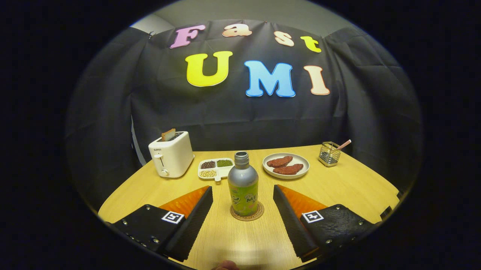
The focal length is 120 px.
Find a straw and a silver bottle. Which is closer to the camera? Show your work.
Straw: pixel (344, 144), depth ≈ 39.4 cm
Silver bottle: pixel (242, 183), depth ≈ 20.6 cm
Comparison: 20.6 < 39.4
Answer: silver bottle
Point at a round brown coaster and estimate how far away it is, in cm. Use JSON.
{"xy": [247, 218], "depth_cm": 24.7}
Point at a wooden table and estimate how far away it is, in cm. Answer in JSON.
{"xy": [338, 187], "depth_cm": 29.9}
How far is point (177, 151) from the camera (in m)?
0.41
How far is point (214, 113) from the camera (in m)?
0.69
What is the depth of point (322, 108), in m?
0.75
